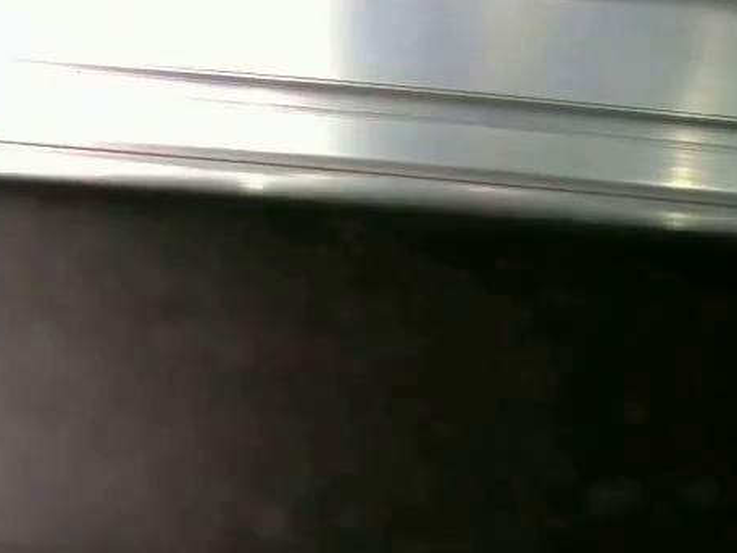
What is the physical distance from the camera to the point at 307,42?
0.642 feet

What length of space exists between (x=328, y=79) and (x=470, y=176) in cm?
5.2

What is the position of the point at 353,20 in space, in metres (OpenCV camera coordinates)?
(-0.004, -0.076, 0.193)

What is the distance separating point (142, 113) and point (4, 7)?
0.051m

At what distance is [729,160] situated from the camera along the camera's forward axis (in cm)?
18.6

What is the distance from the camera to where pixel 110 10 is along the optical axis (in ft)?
0.658

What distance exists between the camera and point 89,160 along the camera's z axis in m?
0.208

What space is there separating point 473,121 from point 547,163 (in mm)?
26

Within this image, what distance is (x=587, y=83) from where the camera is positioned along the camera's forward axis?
187mm

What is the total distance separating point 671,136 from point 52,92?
7.57 inches

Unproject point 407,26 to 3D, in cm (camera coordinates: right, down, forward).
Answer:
(1.2, -7.4, 19.1)

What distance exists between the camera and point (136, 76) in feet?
0.668

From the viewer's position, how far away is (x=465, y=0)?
0.188 m

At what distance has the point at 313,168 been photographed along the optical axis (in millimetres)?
202

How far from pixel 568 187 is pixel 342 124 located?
7.2 centimetres

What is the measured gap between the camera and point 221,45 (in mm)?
198

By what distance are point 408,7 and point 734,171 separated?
0.110 metres

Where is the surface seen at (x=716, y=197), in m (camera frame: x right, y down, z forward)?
(0.106, -0.024, 0.187)
